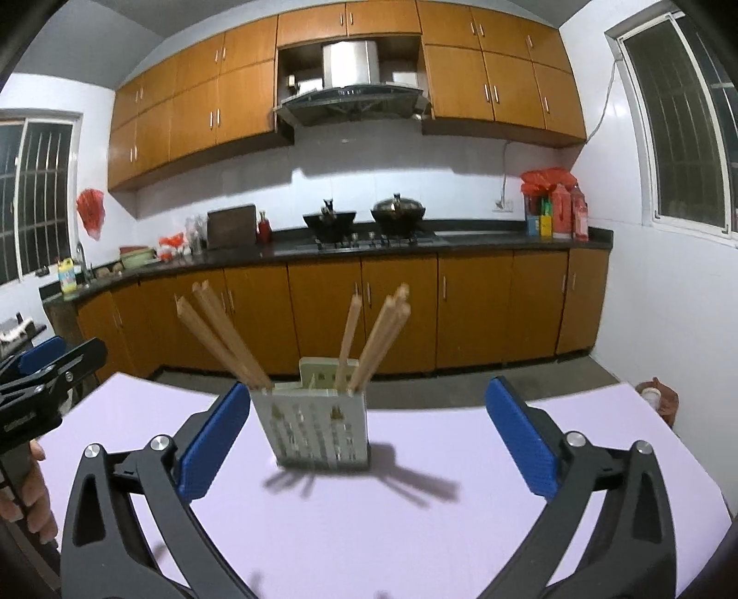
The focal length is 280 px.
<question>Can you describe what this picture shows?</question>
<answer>A gripper's jaws with blue pads reach over a pale table where a light-coloured container holds wooden sticks, with a kitchen of brown cabinets, a stove and windows behind it.</answer>
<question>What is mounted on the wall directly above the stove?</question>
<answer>A range hood</answer>
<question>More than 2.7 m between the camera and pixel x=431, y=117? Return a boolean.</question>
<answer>false</answer>
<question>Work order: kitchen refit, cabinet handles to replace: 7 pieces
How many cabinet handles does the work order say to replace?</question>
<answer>The work order says to replace 7 pieces.</answer>
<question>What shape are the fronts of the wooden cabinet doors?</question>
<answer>Rectangular</answer>
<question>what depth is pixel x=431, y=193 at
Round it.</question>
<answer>1.8 m</answer>
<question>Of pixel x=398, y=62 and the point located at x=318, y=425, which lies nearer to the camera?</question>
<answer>the point located at x=318, y=425</answer>
